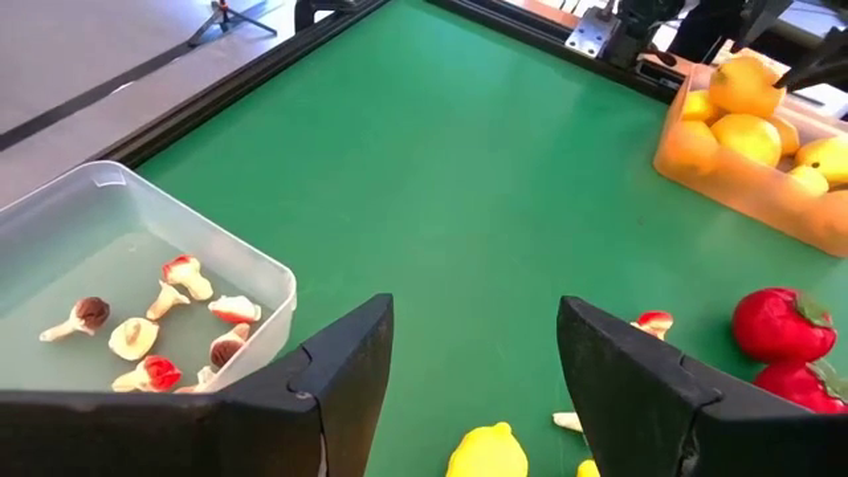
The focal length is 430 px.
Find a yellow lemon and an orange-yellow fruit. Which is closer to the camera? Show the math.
Yellow lemon: pixel (486, 456), depth ≈ 25.6 cm
Orange-yellow fruit: pixel (790, 141), depth ≈ 55.5 cm
Depths: 25.6 < 55.5
Closer to the camera: yellow lemon
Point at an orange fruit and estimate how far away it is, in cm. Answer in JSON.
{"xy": [746, 133], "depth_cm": 51.6}
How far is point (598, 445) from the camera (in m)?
0.082
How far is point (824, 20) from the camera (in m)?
0.826
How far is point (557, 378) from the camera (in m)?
0.340
